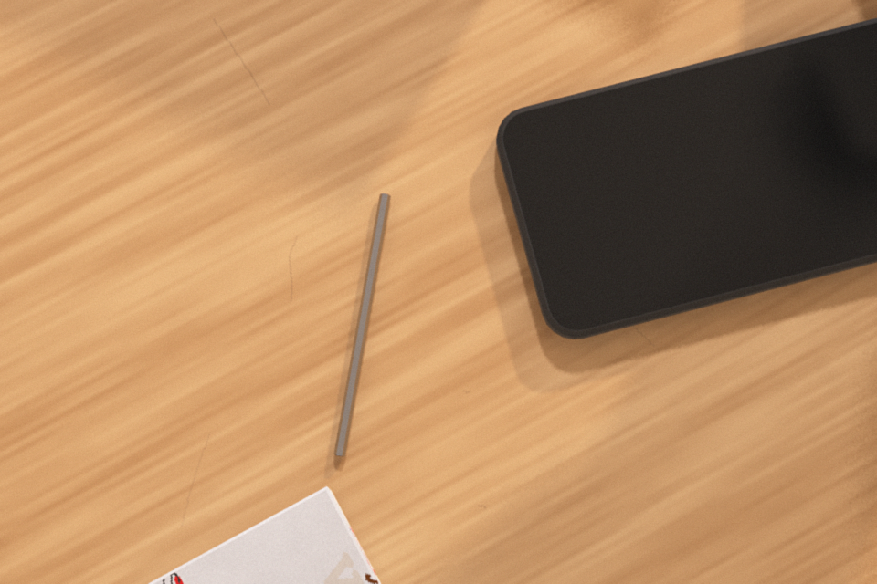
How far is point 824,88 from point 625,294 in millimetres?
92

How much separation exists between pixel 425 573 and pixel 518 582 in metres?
0.028

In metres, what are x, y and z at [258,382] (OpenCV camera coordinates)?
(-0.056, 0.028, 0.540)

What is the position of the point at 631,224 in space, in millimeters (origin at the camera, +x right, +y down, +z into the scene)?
(60, -21, 541)

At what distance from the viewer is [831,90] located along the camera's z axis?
54.9 centimetres

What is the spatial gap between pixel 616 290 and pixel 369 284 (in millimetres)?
76

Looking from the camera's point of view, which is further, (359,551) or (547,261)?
(547,261)

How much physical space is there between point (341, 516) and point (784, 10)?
217mm

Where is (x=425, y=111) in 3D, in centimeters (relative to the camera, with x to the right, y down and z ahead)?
(-0.4, -5.7, 55.5)

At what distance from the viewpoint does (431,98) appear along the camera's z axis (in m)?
0.556

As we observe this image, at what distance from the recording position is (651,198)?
54.3cm

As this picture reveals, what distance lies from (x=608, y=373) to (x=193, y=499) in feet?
0.439

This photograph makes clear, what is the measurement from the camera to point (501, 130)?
0.547 metres

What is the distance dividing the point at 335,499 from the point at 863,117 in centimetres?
20.3

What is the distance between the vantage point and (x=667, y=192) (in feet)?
1.781

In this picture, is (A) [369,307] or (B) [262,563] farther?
(A) [369,307]

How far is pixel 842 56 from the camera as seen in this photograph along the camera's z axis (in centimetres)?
55.1

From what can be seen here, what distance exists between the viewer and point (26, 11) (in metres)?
0.560

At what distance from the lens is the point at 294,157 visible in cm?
55.2

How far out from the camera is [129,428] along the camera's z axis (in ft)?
1.763
